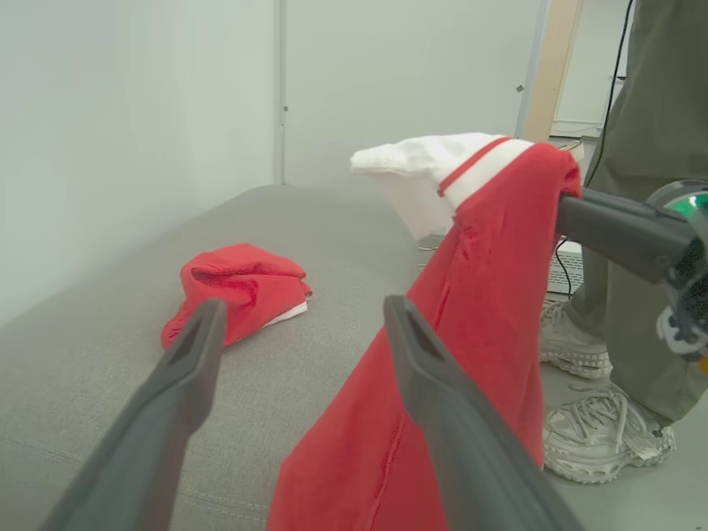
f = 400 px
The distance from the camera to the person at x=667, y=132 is 51 cm.
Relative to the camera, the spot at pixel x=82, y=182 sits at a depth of 71 cm.
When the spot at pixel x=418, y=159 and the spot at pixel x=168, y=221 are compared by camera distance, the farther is the spot at pixel x=168, y=221.
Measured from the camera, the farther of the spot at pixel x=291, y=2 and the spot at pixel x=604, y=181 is the spot at pixel x=291, y=2.
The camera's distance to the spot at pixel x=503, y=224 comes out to 18 cm.
